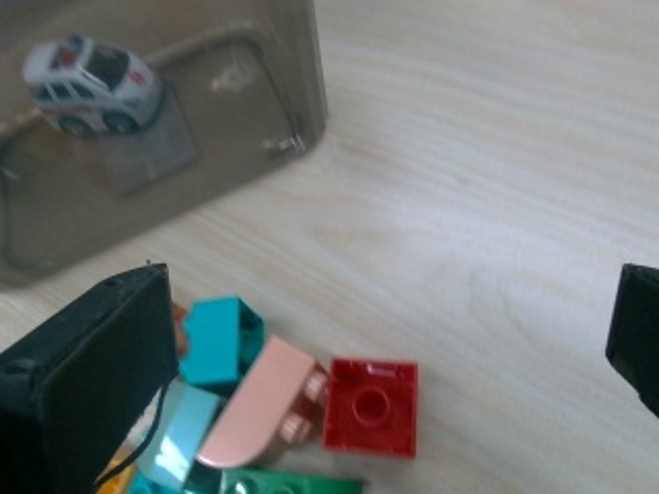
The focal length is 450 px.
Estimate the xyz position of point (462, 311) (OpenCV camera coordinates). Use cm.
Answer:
(5.6, 2.7, 18.7)

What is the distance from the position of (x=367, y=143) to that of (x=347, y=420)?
0.462 feet

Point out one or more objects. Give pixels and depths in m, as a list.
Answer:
- square red brick [369,404]: 0.159 m
- rounded pink brick [258,404]: 0.154 m
- teal brick [217,340]: 0.168 m

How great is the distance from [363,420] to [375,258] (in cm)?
7.5

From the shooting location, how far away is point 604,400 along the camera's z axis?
16.2cm

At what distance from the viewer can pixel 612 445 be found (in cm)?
15.5

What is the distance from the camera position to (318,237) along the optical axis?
0.21m

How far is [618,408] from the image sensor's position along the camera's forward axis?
6.31 inches

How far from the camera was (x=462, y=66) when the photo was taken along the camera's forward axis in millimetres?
248

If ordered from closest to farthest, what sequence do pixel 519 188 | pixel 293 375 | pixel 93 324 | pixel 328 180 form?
1. pixel 93 324
2. pixel 293 375
3. pixel 519 188
4. pixel 328 180

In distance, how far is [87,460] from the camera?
65 mm

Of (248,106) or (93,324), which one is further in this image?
(248,106)

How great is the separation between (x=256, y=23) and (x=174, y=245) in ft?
0.53

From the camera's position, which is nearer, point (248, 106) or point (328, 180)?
point (328, 180)

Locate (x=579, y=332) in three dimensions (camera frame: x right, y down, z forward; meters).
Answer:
(0.101, 0.034, 0.174)

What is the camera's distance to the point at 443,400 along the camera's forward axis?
0.17 m

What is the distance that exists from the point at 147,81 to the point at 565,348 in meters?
0.25

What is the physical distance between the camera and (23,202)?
0.841 ft
